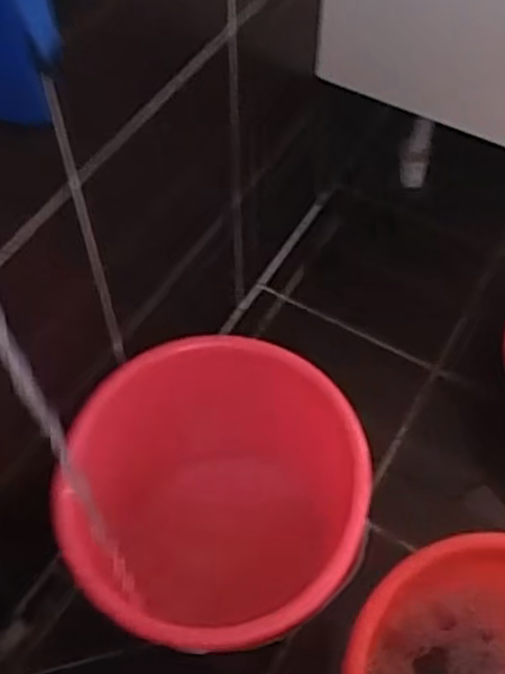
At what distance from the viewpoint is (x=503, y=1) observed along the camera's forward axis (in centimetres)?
97.1

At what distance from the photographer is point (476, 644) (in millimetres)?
933

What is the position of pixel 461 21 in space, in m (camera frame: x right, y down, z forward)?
(0.278, -0.420, 1.010)

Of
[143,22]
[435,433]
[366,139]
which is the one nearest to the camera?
[143,22]

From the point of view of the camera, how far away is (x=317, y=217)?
4.950 feet

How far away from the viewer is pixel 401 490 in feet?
4.141

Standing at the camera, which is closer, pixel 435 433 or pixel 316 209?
pixel 435 433

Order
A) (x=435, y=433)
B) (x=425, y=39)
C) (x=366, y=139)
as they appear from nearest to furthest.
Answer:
(x=425, y=39) → (x=435, y=433) → (x=366, y=139)

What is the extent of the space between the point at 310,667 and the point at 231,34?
2.797 feet

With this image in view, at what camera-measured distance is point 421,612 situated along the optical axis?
0.947 metres

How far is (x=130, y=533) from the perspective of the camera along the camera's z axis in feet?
3.644

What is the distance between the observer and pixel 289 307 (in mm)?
1396

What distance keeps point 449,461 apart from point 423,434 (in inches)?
2.38

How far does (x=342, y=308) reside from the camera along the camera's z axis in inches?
61.86

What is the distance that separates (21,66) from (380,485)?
910 mm

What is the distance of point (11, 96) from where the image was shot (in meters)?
0.585

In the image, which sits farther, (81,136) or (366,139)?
(366,139)

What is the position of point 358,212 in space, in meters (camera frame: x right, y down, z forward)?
(0.211, -0.250, 1.532)

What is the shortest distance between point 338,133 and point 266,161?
0.495 feet

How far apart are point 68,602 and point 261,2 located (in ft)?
2.823

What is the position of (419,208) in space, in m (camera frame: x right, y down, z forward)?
(0.341, -0.264, 1.566)

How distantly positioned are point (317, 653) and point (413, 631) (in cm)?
22.8

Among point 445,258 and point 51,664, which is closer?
point 51,664
